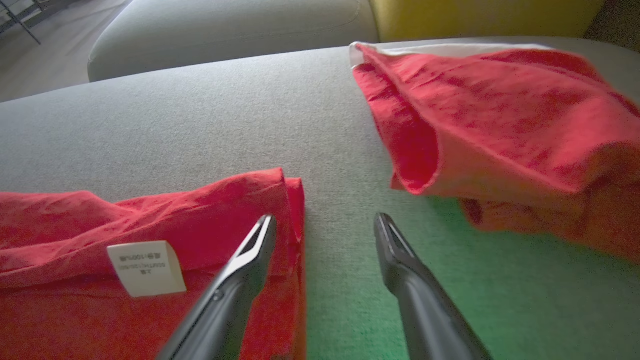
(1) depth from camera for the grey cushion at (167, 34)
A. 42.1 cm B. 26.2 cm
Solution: A
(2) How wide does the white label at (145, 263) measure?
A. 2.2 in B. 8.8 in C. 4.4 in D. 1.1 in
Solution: D
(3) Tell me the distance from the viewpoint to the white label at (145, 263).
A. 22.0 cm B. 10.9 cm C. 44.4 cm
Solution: B
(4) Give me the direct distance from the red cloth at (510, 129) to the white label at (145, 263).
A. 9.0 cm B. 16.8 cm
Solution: B
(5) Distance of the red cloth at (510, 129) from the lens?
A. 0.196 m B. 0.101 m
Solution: B
